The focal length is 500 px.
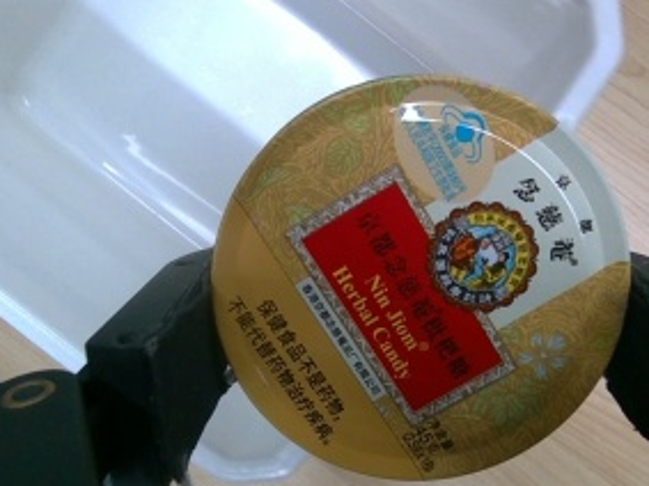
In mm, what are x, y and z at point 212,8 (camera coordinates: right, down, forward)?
(-58, -122, 266)

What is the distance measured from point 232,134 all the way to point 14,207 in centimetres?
10.4

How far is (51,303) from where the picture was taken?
18.1 centimetres

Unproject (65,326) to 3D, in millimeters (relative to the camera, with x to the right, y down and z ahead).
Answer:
(-85, 28, 173)

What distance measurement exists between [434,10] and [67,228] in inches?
8.20

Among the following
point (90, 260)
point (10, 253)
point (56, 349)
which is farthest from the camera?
point (90, 260)

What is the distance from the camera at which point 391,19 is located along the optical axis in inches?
9.89

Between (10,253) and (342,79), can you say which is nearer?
(10,253)

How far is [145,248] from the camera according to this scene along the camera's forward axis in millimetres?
279

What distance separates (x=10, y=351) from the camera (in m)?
0.298

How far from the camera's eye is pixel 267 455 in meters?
0.154

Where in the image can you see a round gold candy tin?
[420,276]

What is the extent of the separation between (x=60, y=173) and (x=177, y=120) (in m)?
0.068

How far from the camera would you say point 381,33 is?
254mm

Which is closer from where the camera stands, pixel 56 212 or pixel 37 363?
pixel 56 212

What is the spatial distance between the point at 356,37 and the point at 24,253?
179mm

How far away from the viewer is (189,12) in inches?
10.56

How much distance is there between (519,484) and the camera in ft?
0.859
